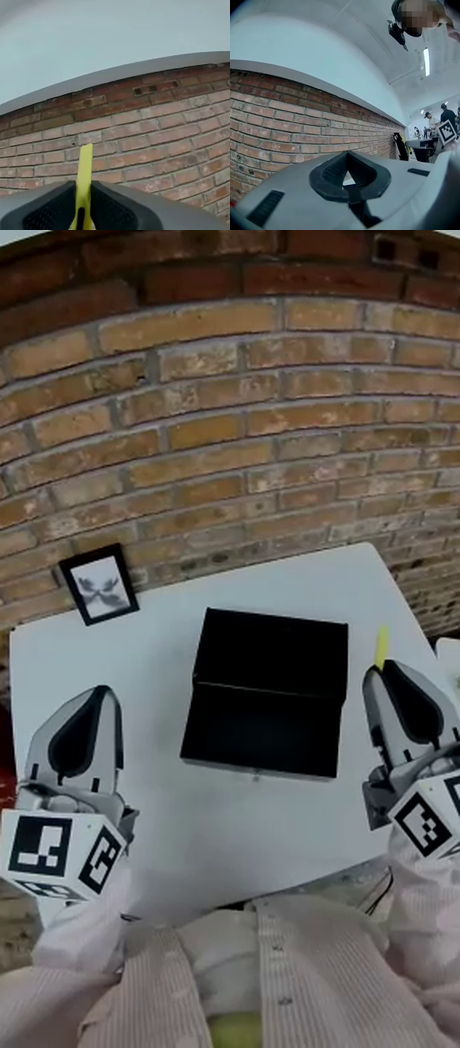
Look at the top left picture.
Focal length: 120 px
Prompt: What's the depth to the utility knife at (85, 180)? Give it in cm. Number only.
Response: 10.3

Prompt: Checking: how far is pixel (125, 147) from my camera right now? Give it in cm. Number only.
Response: 50.6

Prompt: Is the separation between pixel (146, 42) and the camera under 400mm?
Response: No.

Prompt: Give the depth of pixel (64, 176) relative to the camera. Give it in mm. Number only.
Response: 469

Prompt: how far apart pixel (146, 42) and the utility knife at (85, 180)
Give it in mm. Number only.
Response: 597

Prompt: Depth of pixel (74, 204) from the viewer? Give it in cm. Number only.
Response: 9.1

